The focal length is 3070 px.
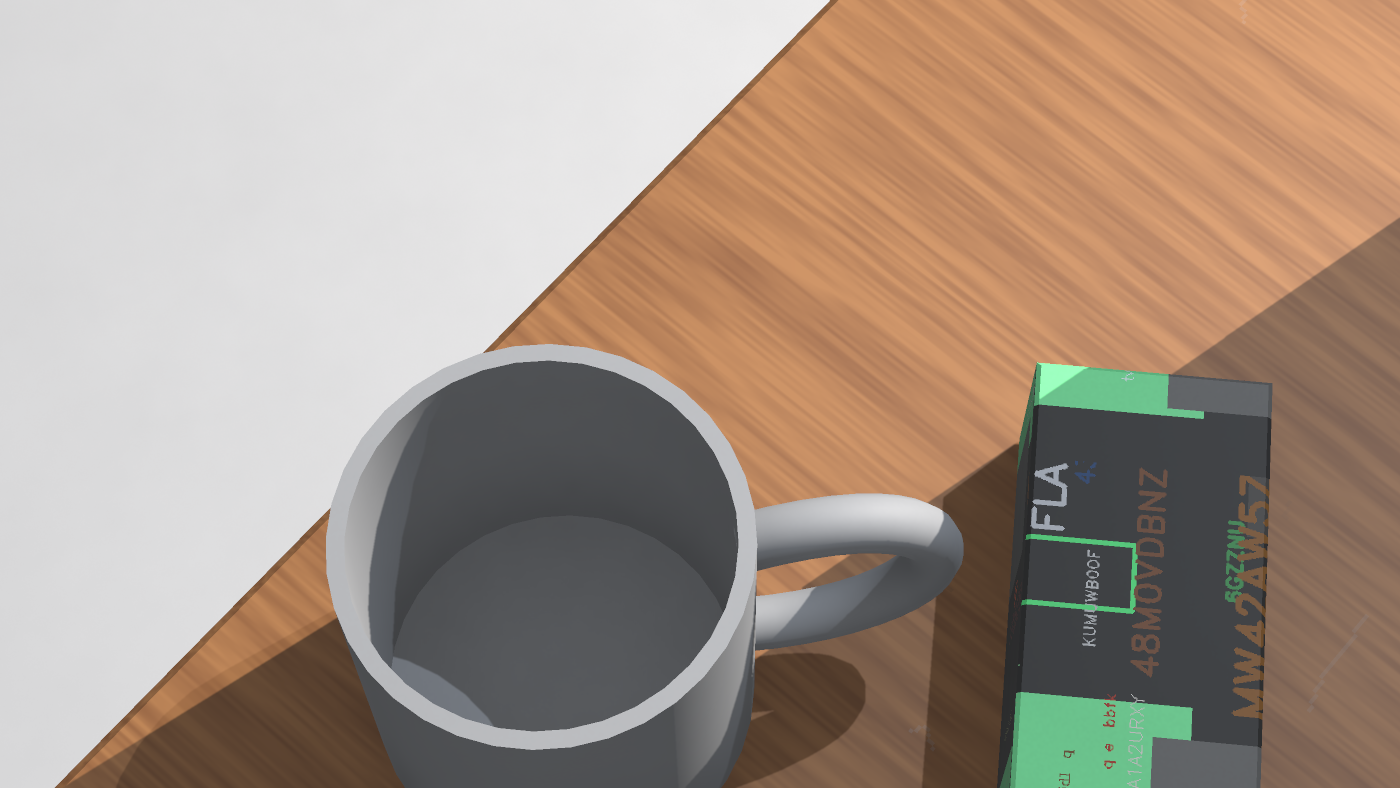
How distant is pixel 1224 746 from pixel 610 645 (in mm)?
115

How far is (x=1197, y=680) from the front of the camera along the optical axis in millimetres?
526

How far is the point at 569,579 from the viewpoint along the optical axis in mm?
570

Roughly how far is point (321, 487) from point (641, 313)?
38.09 inches

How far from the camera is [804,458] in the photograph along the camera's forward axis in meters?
0.583

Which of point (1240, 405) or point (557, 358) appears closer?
point (557, 358)

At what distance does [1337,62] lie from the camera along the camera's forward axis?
24.23 inches

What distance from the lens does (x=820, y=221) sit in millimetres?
603

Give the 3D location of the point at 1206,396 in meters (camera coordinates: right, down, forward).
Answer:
(0.090, 0.000, 0.546)

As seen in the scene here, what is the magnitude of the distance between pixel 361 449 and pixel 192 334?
1.095 metres

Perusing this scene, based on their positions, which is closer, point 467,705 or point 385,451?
point 385,451

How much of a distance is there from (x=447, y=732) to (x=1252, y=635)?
142 millimetres

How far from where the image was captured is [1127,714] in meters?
0.523

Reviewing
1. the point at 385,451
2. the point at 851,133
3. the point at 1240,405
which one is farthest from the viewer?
the point at 851,133

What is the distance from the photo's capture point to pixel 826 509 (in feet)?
1.662

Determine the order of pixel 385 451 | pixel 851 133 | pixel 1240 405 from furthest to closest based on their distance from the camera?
pixel 851 133, pixel 1240 405, pixel 385 451

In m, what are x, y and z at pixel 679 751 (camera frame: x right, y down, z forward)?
(-0.003, 0.059, 0.510)

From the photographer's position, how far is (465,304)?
1.583m

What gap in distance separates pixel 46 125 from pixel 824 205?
1092 mm

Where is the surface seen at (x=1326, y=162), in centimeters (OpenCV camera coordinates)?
(12.4, -4.6, 60.7)

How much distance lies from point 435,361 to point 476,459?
1035 mm

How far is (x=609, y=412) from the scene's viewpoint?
0.524 m
